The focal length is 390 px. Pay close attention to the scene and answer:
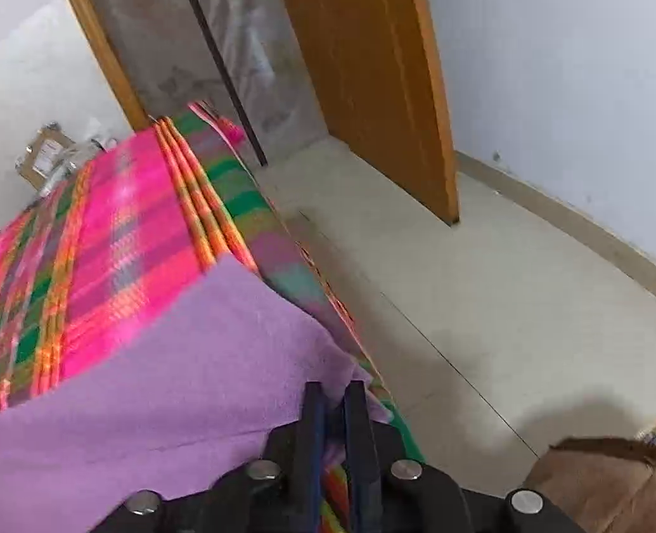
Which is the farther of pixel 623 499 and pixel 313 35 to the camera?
pixel 313 35

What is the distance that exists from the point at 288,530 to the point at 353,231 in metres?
1.33

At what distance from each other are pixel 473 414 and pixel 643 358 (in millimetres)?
472

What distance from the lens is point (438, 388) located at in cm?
87.5

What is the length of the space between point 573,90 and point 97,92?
154.2 cm

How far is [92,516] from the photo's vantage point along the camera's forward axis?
116 millimetres

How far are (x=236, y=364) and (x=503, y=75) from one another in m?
1.19

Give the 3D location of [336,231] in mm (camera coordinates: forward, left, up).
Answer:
(1407, -30, 126)

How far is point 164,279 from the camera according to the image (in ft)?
0.75

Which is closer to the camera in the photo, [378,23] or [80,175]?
[80,175]

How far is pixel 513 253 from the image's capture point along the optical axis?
3.534 feet

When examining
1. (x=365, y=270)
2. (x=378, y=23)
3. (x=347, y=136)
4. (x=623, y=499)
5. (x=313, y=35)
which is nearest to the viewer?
(x=623, y=499)

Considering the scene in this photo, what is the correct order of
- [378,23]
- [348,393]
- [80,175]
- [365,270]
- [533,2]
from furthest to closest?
[365,270], [378,23], [533,2], [80,175], [348,393]

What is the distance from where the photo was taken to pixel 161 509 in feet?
0.21

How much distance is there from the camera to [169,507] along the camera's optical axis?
0.221 ft

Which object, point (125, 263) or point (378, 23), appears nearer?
point (125, 263)

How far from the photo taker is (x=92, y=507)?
11.9 centimetres

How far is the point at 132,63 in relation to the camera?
1.36 m

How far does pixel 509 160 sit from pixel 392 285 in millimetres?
595

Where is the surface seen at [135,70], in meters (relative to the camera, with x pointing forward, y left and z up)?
(1.382, 0.827, 0.858)

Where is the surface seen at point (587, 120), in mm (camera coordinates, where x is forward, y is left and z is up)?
(799, -672, 395)

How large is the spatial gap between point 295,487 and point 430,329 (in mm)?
972

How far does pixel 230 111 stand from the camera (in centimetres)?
171.8
